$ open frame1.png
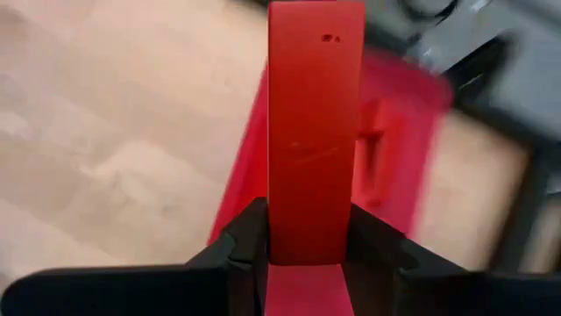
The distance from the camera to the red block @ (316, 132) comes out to 77 millimetres.
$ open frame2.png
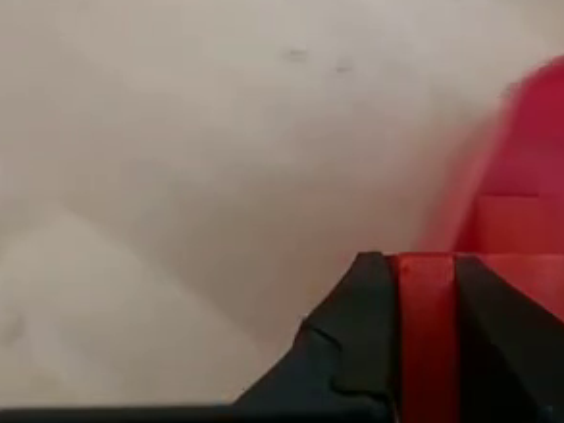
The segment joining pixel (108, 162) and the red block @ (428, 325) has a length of 140 millimetres.
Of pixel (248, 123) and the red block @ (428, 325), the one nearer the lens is the red block @ (428, 325).
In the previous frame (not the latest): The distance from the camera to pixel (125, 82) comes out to 251 millimetres.
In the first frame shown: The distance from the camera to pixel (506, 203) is 261 millimetres.
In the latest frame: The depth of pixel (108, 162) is 202 millimetres.
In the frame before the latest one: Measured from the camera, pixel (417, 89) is 210 millimetres away.
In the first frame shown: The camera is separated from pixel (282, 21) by 71 millimetres.
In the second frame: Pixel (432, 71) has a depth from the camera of 193 millimetres.
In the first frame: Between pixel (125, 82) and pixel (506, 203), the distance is 365 millimetres.
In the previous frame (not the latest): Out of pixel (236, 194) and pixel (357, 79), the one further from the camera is pixel (236, 194).
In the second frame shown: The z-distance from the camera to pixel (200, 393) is 207 millimetres.
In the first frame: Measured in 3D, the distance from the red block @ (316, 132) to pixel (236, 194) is 122 millimetres.
